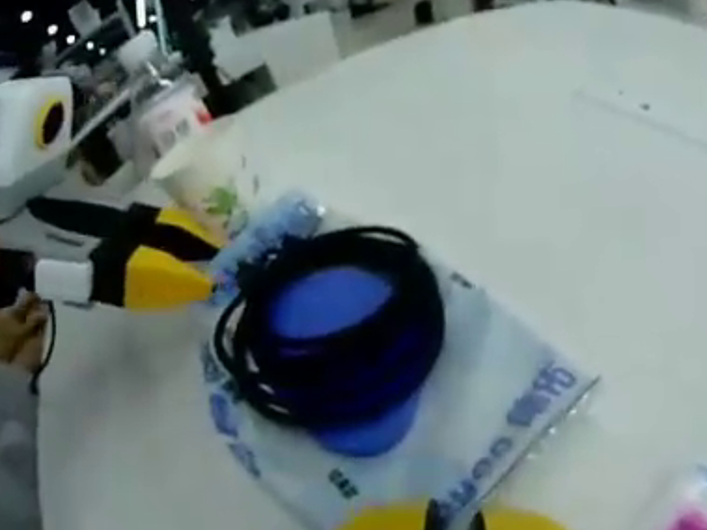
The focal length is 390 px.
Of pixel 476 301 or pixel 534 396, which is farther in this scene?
pixel 476 301

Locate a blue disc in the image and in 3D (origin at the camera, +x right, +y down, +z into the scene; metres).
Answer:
(323, 305), at (-0.015, 0.019, 0.191)

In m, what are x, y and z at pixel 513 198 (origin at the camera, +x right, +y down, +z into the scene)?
(0.092, -0.041, 0.218)

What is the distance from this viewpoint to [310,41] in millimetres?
1830

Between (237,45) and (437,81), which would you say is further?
(237,45)

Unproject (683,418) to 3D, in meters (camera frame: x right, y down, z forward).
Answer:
(0.119, 0.054, 0.100)

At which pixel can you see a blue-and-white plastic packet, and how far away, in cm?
[493, 404], 12.7 cm

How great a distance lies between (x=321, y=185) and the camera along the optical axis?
0.30 metres

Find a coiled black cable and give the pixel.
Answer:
(407,292)

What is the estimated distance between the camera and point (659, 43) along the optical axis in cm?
39.8

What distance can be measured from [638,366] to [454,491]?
89mm

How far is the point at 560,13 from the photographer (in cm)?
60.5

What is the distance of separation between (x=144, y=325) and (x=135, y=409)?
7.3 centimetres

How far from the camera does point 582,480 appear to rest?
103 millimetres

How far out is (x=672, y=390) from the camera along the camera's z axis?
0.11m

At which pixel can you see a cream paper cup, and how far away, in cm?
[202,170], 22.9 cm

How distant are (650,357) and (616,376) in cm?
1.8

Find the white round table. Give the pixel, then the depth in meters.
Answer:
(687, 208), 0.168 meters

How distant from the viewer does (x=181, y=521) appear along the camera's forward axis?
0.486 ft

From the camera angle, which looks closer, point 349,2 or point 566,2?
point 566,2

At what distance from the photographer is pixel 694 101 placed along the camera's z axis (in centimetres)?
25.2

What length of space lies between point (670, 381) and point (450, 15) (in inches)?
178.65
